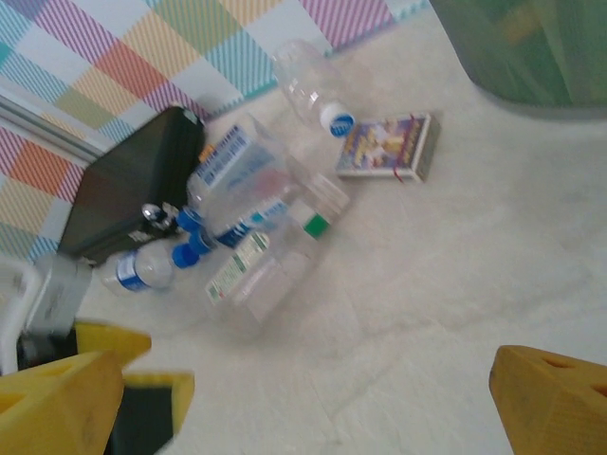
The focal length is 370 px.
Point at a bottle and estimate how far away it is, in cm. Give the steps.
Position in the image: (308, 80)
Edge pixels: (291, 104), (338, 74)
Size in the image = √((338 - 291)² + (104 - 74)²) = 56 px
True size ≈ 5.8 cm
Distance = focal length × true size / size in the image = 370 × 5.8 / 56 = 38.3 cm
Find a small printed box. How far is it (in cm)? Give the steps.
Position in the image: (395, 146)
Edge pixels: (344, 142), (434, 148)
Size in the image = √((434 - 344)² + (148 - 142)²) = 90 px
True size ≈ 8.7 cm
Distance = focal length × true size / size in the image = 370 × 8.7 / 90 = 35.8 cm
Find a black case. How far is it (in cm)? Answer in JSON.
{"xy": [148, 168], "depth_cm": 52.3}
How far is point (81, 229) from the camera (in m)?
0.596
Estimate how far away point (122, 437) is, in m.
0.209
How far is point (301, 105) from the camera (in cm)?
38.8
